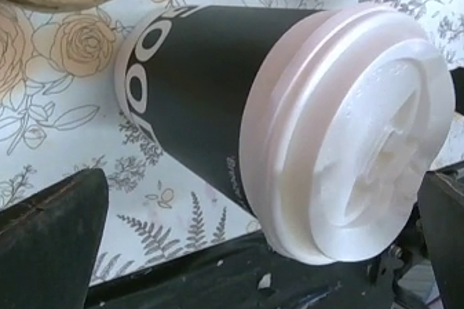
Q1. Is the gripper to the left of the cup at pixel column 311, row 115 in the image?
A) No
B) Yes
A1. B

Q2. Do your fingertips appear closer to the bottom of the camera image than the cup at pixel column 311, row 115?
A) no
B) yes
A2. B

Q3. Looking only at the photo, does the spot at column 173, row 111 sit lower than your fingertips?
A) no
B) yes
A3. A

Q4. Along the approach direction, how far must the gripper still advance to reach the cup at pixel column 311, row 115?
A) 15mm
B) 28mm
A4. A

